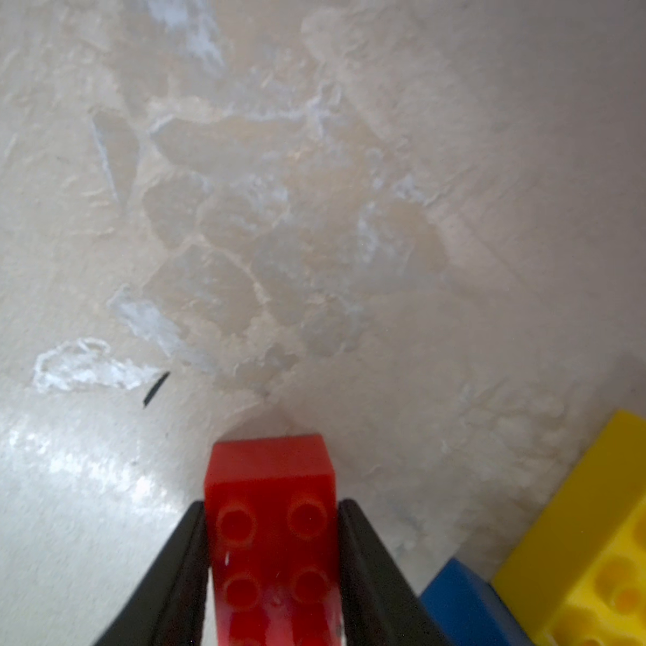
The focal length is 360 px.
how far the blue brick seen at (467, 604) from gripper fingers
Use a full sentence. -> Distance from the claw tips to the blue brick seen at (467, 604) is estimated at 2 inches.
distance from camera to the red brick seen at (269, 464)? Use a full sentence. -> Along the camera's viewing axis, the red brick seen at (269, 464) is 4 inches out.
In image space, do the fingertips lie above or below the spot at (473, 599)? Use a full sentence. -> In the picture, the fingertips are above the spot at (473, 599).
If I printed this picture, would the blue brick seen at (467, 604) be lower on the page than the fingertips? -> Yes.
